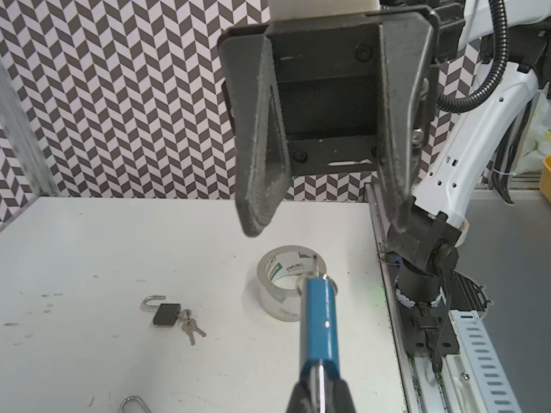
> please estimate depth for the silver shackle seen at (319,391)
Reply in plain English.
In camera coordinates, the silver shackle seen at (319,391) has a depth of 8.8 centimeters.
> Please tell me whether the point at (277,392) or the point at (136,313) is farther from the camera. Reply in plain English.
Of the point at (277,392) and the point at (136,313), the more distant from the viewpoint is the point at (136,313).
> The silver shackle seen at (319,391) and the point at (136,313): distance? Reply in plain English.
The actual distance between the silver shackle seen at (319,391) and the point at (136,313) is close to 50.9 centimeters.
> I'm trying to figure out how much farther back the point at (97,194) is than the point at (36,396). Any idea? Reply in plain English.
The depth gap between the point at (36,396) and the farther point at (97,194) is 42.6 centimeters.
> Depth of the point at (479,241) from the viewer? Reply in plain English.
The z-distance from the camera to the point at (479,241) is 60.8 centimeters.
> Depth estimate for the point at (87,322), please. Reply in plain English.
The depth of the point at (87,322) is 53.3 centimeters.
